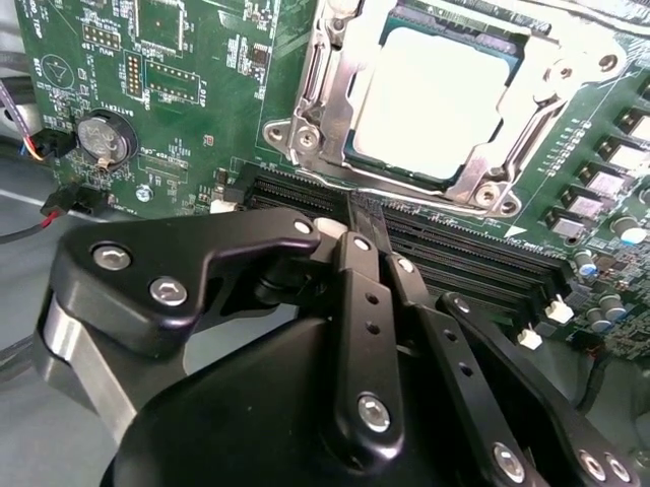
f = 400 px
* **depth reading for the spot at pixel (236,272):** 10 cm
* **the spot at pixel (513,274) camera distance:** 17 cm
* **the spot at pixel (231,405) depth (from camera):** 6 cm
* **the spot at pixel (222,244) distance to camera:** 9 cm
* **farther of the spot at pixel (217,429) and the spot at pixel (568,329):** The spot at pixel (568,329)
